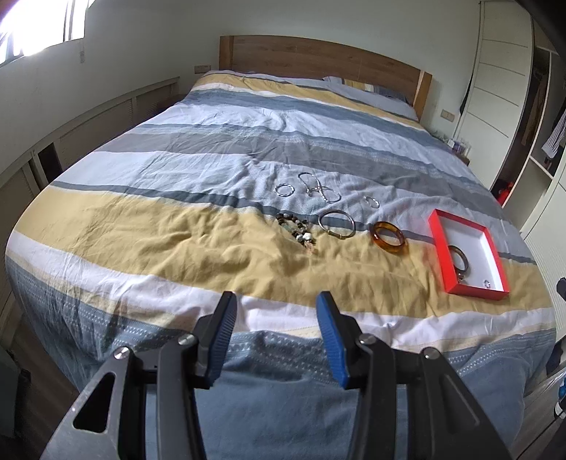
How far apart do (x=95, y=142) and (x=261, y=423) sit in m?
1.620

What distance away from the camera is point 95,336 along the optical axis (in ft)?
0.694

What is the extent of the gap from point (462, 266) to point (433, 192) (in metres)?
0.273

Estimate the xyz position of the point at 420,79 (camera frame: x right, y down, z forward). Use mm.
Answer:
(1205, -1322, 1353)

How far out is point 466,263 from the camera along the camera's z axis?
377 mm

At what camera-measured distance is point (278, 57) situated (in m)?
1.469

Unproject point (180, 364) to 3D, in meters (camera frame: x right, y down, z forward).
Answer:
(-0.036, 0.047, 0.062)

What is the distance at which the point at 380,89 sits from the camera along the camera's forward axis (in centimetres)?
146.5

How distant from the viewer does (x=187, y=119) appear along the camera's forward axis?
77.9cm

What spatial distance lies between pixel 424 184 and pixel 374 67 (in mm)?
1504

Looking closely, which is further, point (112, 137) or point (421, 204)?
point (112, 137)

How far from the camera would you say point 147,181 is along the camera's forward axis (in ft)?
1.424

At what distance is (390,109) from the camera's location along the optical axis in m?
1.366

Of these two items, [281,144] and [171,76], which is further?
[171,76]

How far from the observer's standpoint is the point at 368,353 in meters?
0.066

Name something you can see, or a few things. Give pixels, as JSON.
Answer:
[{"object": "amber bangle", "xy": [390, 237]}, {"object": "silver bangle", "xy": [337, 225]}, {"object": "beaded bracelet", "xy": [297, 229]}]

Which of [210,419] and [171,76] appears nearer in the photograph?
[210,419]

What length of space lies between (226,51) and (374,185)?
72.10 inches
